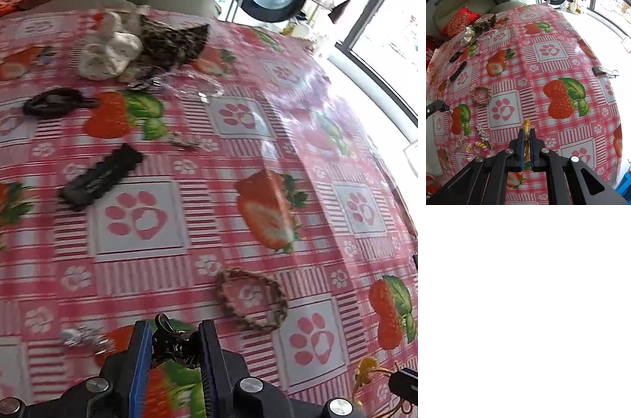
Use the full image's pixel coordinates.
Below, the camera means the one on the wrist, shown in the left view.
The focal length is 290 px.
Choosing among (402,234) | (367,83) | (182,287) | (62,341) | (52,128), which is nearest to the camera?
(62,341)

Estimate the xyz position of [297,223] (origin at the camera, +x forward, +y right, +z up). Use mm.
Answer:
(268, 83, -12)

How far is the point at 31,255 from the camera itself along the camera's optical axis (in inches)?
7.12

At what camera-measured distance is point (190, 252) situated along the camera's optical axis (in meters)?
0.221

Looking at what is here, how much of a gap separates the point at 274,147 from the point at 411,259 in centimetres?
23.0

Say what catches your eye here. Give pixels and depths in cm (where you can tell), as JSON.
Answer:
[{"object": "braided rope bracelet", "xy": [251, 297]}, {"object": "tabletop", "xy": [267, 158], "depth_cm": 30.0}, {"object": "small dark hair clip", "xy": [172, 350], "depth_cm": 12.4}]

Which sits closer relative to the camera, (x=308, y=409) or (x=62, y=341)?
(x=308, y=409)

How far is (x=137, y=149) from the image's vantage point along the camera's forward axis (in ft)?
0.843

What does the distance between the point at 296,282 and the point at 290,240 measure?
3.9 centimetres

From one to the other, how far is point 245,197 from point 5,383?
24.4cm

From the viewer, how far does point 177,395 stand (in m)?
0.164

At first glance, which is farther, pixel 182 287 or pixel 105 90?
pixel 105 90

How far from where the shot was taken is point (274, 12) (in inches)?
53.96

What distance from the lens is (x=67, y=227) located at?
0.659ft

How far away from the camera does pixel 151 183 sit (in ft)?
0.796

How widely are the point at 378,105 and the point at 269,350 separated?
91.95 inches

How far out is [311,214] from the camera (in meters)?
0.280

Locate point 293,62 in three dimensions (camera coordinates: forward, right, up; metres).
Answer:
(0.465, 0.156, 0.268)
